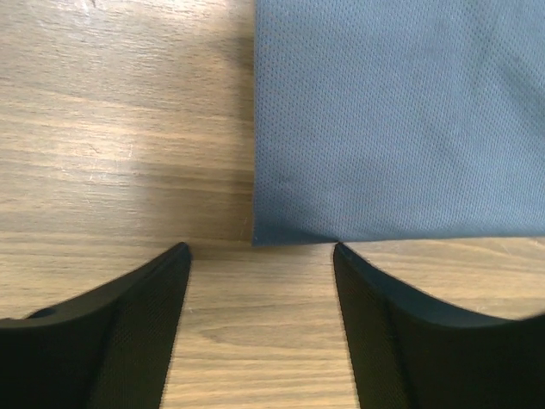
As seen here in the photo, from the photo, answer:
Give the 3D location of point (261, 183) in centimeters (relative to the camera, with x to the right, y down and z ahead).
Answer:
(-0.5, -0.9, 14.4)

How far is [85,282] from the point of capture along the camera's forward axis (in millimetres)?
151

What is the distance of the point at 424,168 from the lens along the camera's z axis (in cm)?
15.4

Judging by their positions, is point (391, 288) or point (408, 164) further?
point (408, 164)

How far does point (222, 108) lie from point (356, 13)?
61mm

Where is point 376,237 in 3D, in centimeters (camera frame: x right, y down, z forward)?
(5.1, 1.6, 16.4)

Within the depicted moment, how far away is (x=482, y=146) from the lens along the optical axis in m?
0.15

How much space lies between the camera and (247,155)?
13.9 centimetres

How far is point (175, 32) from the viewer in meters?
0.12

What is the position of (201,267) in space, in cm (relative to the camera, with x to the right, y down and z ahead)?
(-3.3, 2.9, 15.8)

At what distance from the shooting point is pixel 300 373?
19.7 cm

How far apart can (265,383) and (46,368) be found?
16.3 centimetres

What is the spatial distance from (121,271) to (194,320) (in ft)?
0.14

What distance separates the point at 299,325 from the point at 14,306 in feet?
0.45

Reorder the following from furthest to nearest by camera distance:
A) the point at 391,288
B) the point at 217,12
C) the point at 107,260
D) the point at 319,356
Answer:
the point at 319,356 → the point at 107,260 → the point at 217,12 → the point at 391,288

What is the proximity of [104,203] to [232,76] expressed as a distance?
7.3 centimetres

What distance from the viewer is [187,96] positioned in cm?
12.7

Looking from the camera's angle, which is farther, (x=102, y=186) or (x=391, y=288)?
(x=102, y=186)

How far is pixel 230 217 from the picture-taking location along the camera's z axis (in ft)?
0.49

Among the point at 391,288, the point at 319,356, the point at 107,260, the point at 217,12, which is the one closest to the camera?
the point at 391,288

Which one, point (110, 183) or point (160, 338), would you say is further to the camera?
point (110, 183)

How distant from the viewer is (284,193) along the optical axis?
14.8 centimetres
